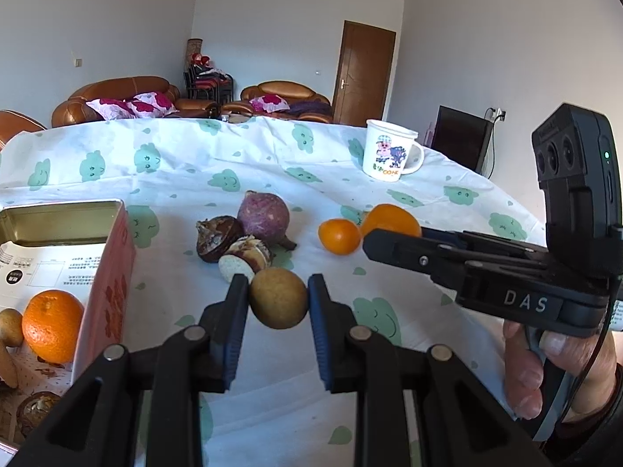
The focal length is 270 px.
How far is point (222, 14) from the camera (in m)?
3.64
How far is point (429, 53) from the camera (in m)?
2.42
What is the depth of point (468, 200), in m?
0.37
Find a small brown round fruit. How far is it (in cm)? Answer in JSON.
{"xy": [279, 293], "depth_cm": 10.7}
